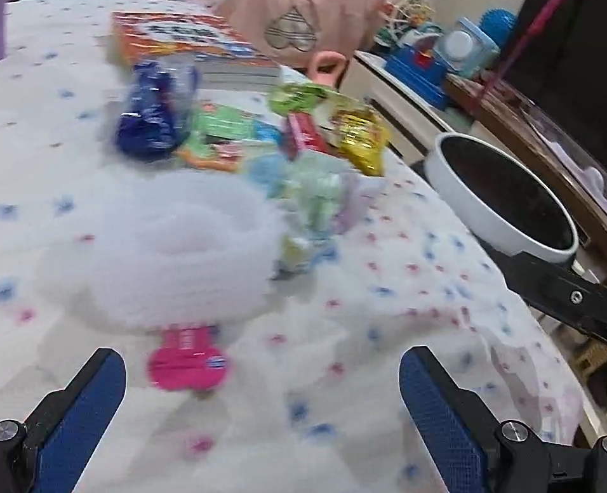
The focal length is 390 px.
Where in the image do you see a pink wrapper, and how far from the camera (in cm)? It may not be in the frame, in which case answer 'can't see it'. <189, 365>, 16.4 cm
Report the depth value at the blue wrapper at <151, 115>. It may not be in the frame, in which case answer 'can't see it'. roughly 24.1 cm
